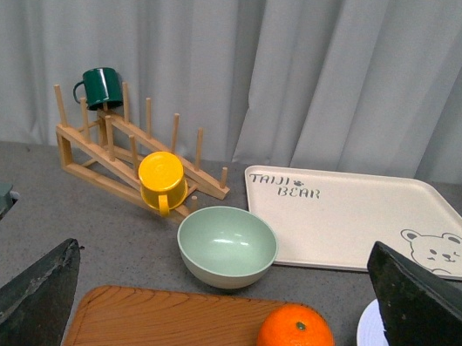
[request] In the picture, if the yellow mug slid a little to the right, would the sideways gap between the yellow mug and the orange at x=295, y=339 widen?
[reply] No.
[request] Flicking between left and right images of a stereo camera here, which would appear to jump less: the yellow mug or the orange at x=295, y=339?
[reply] The yellow mug.
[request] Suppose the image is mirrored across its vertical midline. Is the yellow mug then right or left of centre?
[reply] Right.
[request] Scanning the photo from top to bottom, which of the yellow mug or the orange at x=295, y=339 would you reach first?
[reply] The yellow mug.
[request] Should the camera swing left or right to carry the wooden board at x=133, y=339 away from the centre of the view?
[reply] Right.
